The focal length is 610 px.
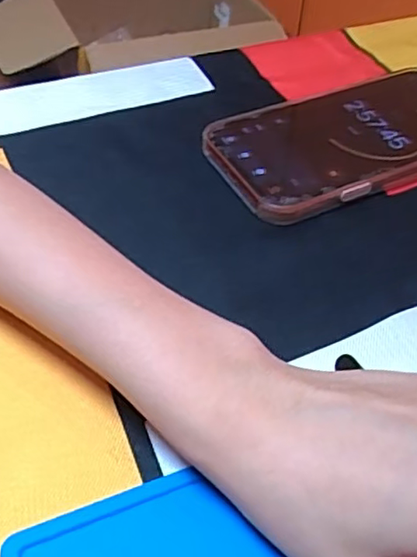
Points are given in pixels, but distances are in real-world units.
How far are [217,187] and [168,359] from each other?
0.499 feet

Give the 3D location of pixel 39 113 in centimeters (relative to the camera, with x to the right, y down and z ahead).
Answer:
(-10.1, -9.9, 37.2)

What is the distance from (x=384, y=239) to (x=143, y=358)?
15.7 cm

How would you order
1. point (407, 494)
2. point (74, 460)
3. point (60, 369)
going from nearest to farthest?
point (407, 494)
point (74, 460)
point (60, 369)

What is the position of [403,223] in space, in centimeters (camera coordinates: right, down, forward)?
(10.1, -2.8, 31.2)

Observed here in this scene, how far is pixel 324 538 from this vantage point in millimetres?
171

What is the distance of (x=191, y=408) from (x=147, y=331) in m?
0.03

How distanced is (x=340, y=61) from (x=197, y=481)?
0.32m

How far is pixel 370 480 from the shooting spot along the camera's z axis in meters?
0.16

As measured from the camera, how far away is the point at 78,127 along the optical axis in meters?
0.36

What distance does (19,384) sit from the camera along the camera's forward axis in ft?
0.78

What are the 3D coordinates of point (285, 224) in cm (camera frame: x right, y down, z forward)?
(3.9, -2.7, 30.7)

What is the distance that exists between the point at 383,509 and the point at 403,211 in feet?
0.65

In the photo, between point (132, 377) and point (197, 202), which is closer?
point (132, 377)

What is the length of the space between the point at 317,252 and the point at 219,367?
4.44 inches

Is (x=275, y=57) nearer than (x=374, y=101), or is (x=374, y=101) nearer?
(x=374, y=101)

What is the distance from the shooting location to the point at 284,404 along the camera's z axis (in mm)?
188

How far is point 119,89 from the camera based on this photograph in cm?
38.7

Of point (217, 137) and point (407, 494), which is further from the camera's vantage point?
point (217, 137)

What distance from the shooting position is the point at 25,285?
8.39 inches

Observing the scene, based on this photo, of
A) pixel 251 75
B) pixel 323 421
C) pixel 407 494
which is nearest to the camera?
pixel 407 494

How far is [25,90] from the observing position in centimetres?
38.0

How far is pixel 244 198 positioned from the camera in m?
0.31
